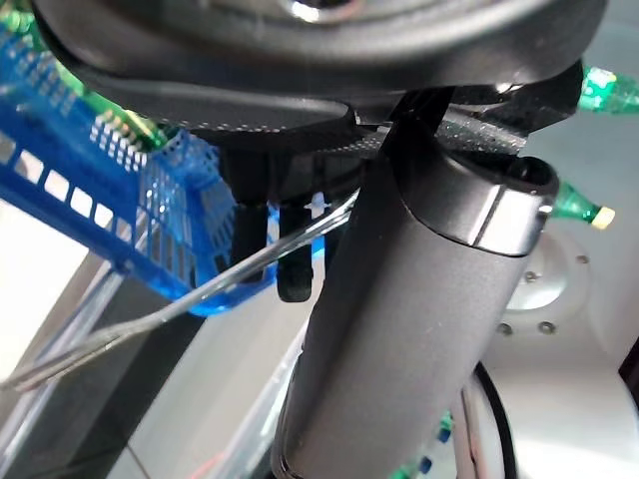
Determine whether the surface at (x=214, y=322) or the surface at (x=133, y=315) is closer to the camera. the surface at (x=133, y=315)
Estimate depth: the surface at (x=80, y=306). 72.1 centimetres
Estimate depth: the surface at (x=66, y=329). 71.5 centimetres
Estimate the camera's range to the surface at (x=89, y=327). 69.0 centimetres
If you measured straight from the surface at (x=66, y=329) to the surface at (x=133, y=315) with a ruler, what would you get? 13.2 centimetres
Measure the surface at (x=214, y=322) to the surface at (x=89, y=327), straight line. 29.8 centimetres
